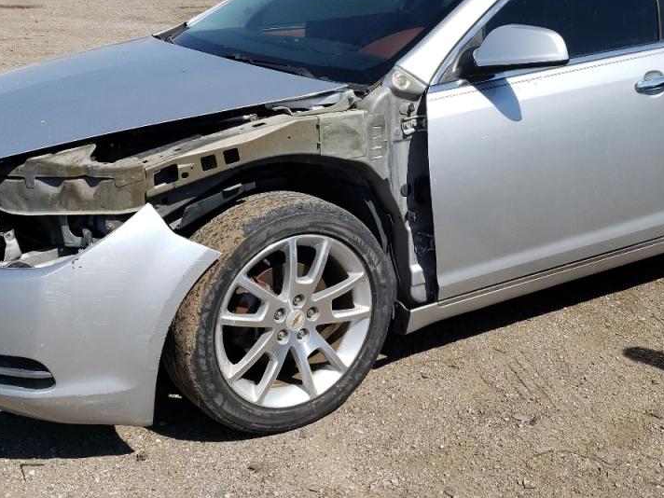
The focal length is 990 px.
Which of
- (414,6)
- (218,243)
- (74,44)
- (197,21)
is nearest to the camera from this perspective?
(218,243)

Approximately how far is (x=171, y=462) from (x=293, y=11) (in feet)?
6.63

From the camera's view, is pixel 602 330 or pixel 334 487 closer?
pixel 334 487

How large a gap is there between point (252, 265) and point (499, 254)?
1019 millimetres

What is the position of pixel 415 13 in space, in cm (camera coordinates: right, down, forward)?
(32, -90, 372)

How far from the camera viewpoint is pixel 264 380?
3309mm

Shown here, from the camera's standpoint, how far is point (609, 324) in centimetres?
425

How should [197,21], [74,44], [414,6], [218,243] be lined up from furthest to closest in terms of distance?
1. [74,44]
2. [197,21]
3. [414,6]
4. [218,243]

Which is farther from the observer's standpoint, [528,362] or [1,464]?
[528,362]

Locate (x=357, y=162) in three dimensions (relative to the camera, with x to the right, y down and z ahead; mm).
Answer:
(88, -294, 3359)

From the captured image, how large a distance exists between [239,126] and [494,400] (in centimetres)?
136

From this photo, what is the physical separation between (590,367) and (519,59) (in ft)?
4.19

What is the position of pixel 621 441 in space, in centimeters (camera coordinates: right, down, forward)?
(98, 65, 333)

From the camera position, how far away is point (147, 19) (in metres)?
16.9

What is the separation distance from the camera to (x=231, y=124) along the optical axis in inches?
131

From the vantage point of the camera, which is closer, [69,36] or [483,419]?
[483,419]

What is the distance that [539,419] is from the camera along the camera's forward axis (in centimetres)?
349

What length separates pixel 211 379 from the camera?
3.16 metres

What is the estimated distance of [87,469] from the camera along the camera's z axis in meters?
3.25

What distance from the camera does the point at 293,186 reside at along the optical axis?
11.4 feet

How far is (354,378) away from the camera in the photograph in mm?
3499

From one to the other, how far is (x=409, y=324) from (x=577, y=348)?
82 centimetres

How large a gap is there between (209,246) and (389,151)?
73 centimetres
